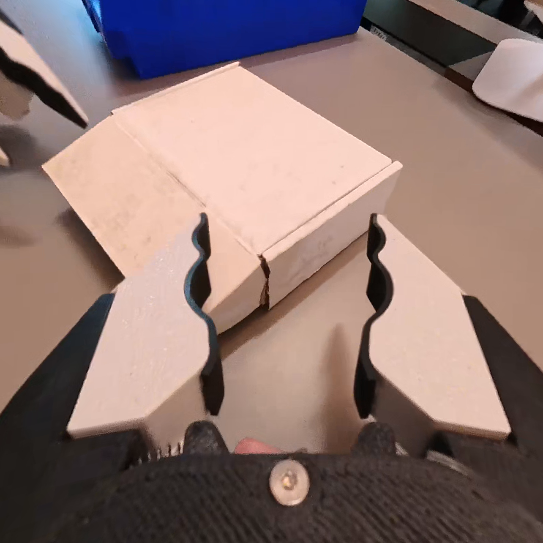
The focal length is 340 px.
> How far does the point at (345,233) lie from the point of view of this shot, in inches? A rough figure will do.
About 8 inches.
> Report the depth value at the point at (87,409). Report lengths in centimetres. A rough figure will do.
Approximately 7 centimetres.
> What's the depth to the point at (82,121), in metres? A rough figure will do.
0.22 metres from the camera.
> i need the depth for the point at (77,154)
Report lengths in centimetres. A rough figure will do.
About 21 centimetres.
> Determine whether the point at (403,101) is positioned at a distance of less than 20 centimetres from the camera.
No
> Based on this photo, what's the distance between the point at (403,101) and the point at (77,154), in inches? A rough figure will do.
Looks like 11 inches.
